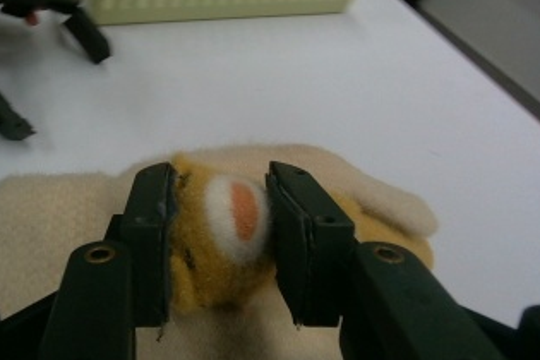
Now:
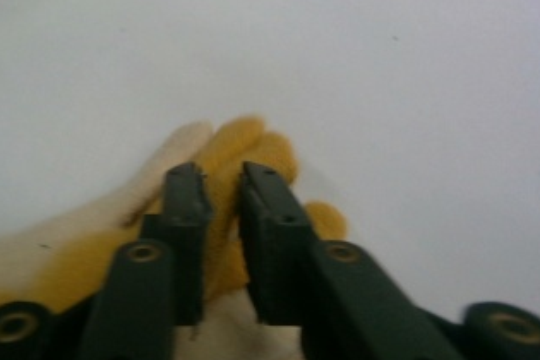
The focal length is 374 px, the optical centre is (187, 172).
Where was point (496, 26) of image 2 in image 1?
[506, 168]
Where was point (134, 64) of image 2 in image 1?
[258, 111]
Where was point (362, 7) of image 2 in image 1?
[416, 125]
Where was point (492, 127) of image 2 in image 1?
[477, 228]
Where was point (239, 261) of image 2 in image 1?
hidden
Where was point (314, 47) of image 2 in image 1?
[375, 139]
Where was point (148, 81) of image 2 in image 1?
[264, 124]
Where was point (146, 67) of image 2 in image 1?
[265, 116]
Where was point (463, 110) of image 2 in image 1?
[461, 211]
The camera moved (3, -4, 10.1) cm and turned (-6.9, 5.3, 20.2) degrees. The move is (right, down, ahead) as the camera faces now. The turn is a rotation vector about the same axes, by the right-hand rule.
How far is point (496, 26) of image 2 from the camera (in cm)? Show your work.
Same point in image 1: (506, 168)
Lens distortion: small
With the camera's turn undone = (506, 168) rotated by (6.9, -5.3, -20.2) degrees = (431, 26)
Disparity in x = 431 - 496 = -65 px
Pixels from centre = 431 - 187 = 244 px
Depth = (focal length * move right - pixels from centre * move ahead) / disparity = (374 * 3 - 244 * 10.1) / (-65) = (1122 - 2464.4) / (-65) = -1342.4 / (-65) = 20.7 cm
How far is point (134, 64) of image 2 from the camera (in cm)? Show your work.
Same point in image 1: (258, 111)
Lens distortion: small
With the camera's turn undone = (258, 111) rotated by (6.9, -5.3, -20.2) degrees = (191, 50)
Disparity in x = 191 - 134 = 57 px
Pixels from centre = 191 - 187 = 4 px
Depth = (focal length * move right - pixels from centre * move ahead) / disparity = (374 * 3 - 4 * 10.1) / 57 = (1122 - 40.4) / 57 = 1081.6 / 57 = 19.0 cm
